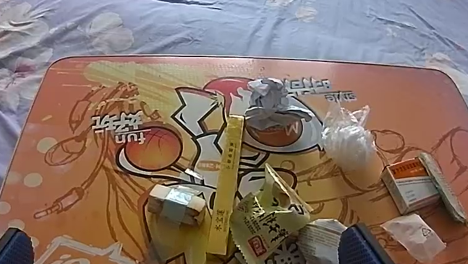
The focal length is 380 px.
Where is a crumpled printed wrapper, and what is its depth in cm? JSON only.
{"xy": [322, 248], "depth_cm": 28.7}
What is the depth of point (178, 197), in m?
0.324
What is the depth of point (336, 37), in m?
0.904
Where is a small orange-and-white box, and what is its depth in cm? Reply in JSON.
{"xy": [412, 186], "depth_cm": 32.8}
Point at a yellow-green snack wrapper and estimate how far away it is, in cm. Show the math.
Location: (266, 220)
Endpoints: (243, 197), (284, 242)
Apparent span = √((284 − 243)² + (242 − 197)²) = 61 px
Real span ≈ 5.1 cm
Depth = focal length × real span / apparent span = 380 × 5.1 / 61 = 31.8 cm
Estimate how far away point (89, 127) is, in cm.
40.7
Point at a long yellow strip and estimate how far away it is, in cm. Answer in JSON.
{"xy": [227, 186], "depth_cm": 34.2}
